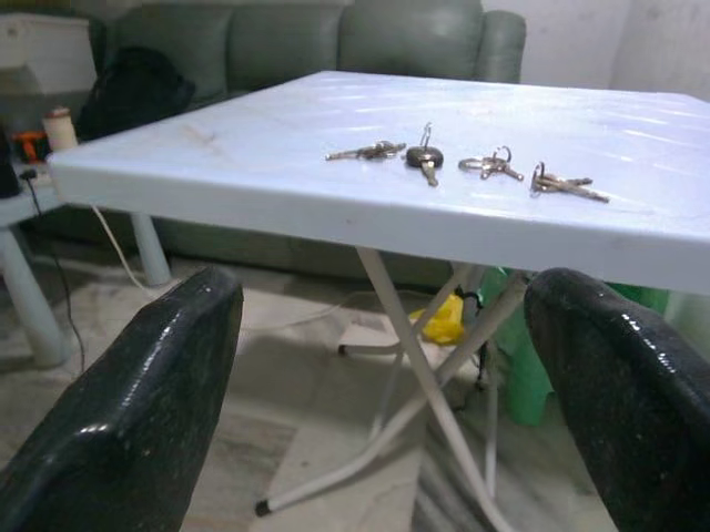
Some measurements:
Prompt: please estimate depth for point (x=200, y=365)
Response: 2.9 inches.

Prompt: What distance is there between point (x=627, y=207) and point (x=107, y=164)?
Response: 16.8 inches.

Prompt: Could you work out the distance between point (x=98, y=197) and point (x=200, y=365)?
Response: 16.2 inches.

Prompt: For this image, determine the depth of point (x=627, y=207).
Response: 12.7 inches.

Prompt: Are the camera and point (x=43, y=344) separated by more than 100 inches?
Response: Nope.

